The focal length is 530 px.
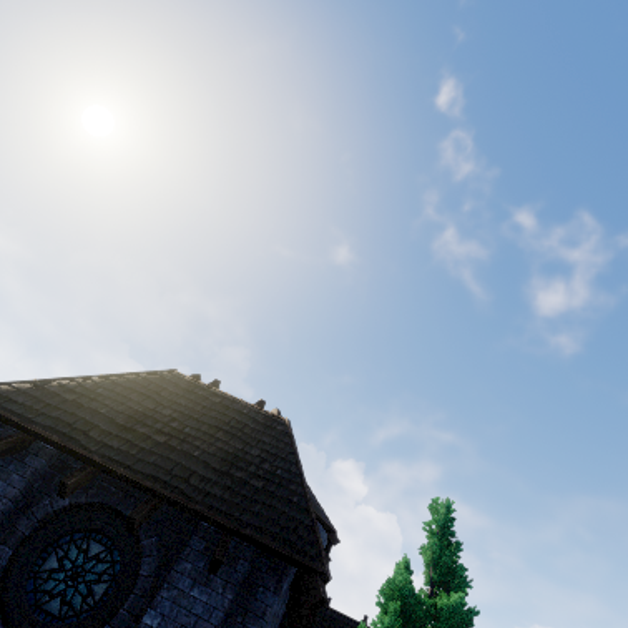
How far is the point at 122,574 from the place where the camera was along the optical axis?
8294mm

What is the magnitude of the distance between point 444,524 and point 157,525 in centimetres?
677

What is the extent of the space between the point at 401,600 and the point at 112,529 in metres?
5.79

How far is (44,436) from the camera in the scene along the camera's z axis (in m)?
8.87

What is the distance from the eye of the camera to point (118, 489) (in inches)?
355

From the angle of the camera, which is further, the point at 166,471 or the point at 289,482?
the point at 289,482

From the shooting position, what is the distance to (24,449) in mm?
9008

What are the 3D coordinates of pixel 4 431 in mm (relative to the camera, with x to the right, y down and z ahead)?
(-5246, 1997, 9225)

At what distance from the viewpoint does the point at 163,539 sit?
8546 millimetres

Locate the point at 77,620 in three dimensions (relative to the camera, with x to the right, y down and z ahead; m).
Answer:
(-3.42, 4.45, 7.85)

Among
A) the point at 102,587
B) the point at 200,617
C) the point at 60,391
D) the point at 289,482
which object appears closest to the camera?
the point at 200,617

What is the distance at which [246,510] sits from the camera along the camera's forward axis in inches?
340

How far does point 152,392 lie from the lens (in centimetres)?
1124

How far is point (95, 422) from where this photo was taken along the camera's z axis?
9662 mm

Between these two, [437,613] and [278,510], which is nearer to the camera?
[278,510]

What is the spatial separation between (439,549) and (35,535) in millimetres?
8095

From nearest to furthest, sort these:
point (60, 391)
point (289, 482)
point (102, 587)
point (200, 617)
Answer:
point (200, 617), point (102, 587), point (289, 482), point (60, 391)

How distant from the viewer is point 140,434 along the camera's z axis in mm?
9761

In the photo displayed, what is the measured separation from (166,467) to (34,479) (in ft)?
6.98

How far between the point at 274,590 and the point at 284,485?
72.6 inches

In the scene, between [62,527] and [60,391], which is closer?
[62,527]

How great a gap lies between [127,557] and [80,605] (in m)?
0.86

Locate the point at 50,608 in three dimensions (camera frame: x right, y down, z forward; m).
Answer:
(-3.90, 4.38, 8.06)
